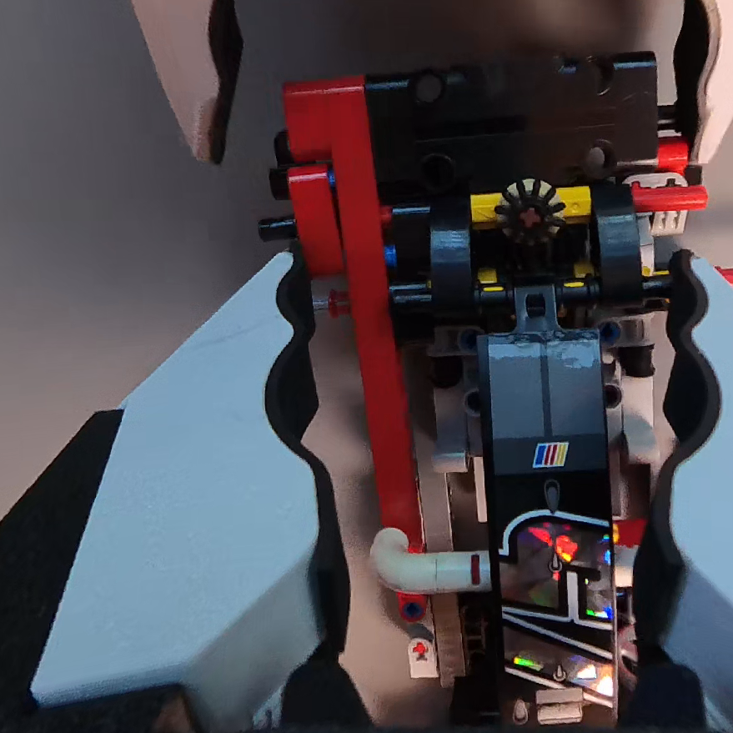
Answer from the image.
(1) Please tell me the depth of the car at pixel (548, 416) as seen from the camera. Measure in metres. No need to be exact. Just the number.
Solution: 0.12
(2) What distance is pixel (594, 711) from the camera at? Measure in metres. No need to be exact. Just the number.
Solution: 0.14
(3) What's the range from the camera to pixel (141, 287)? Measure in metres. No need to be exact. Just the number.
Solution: 0.21
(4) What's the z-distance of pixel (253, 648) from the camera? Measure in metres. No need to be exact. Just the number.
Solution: 0.07
